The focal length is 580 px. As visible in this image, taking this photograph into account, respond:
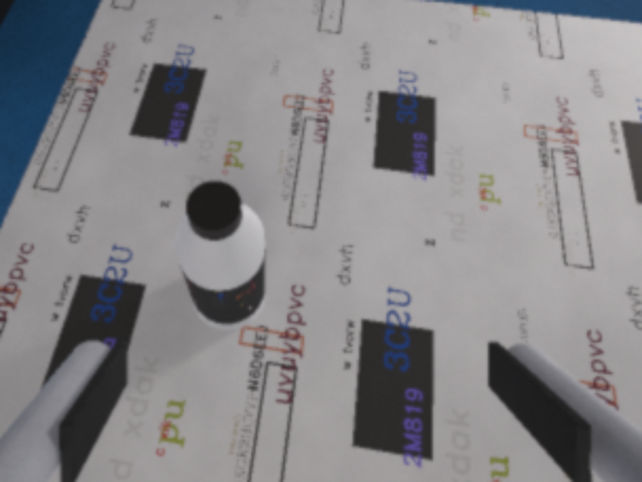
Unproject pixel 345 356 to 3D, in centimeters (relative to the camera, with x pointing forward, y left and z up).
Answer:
(42.7, -1.5, -7.7)

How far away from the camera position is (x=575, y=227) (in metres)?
0.483

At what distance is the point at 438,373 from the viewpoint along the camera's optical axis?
0.428 meters

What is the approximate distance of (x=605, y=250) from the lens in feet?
1.566

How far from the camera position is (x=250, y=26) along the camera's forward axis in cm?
54.6

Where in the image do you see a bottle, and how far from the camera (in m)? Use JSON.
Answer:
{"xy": [222, 256], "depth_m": 0.324}

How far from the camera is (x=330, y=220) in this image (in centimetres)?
46.8

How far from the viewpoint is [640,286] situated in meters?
0.468

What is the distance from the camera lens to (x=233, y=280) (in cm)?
33.8

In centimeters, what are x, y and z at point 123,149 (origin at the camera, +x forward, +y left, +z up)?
(47.9, 17.0, 7.9)

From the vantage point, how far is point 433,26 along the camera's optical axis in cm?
56.2
